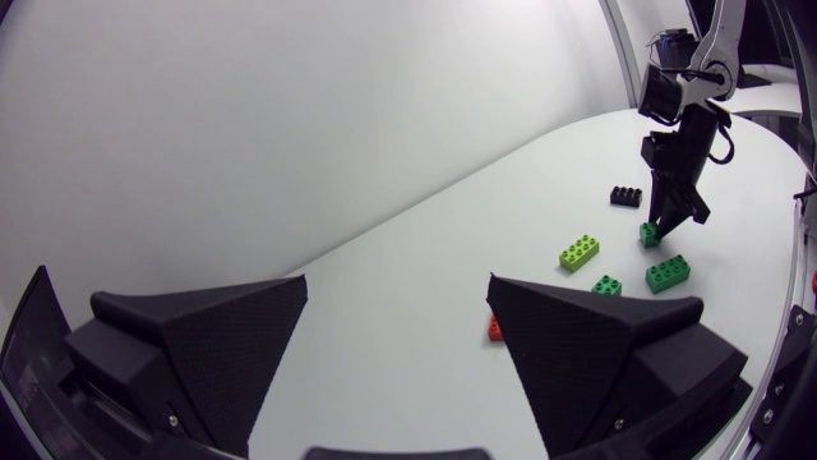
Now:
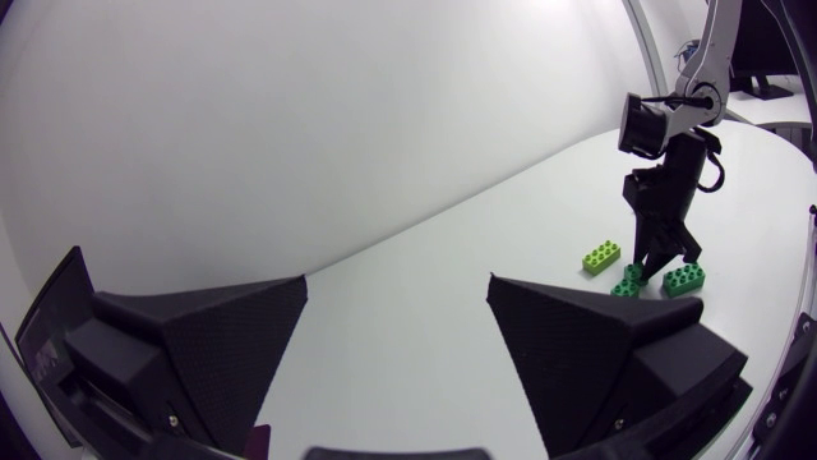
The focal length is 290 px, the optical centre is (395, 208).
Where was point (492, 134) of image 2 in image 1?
[462, 126]
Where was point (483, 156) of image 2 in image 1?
[453, 148]
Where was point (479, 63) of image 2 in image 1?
[449, 53]
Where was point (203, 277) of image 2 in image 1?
[174, 282]
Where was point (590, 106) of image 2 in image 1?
[563, 96]
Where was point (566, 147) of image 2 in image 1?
[538, 138]
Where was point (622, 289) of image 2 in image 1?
[603, 286]
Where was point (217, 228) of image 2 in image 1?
[185, 230]
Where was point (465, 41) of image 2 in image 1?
[435, 31]
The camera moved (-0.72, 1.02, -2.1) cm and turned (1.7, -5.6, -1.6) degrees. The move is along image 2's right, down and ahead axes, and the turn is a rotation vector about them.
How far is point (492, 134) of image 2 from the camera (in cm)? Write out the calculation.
In image 1: (462, 126)
Lens distortion: small
With the camera's turn undone = (462, 126) rotated by (-1.7, 5.6, 1.6) degrees = (494, 135)
Shift in x = 494 - 492 = 2 px, too small to triangulate
Estimated depth ≈ 82.9 cm
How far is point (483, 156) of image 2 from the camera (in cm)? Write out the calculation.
In image 1: (453, 148)
Lens distortion: small
With the camera's turn undone = (453, 148) rotated by (-1.7, 5.6, 1.6) degrees = (484, 158)
Shift in y = 158 - 156 = 2 px, too small to triangulate
Estimated depth ≈ 84.4 cm
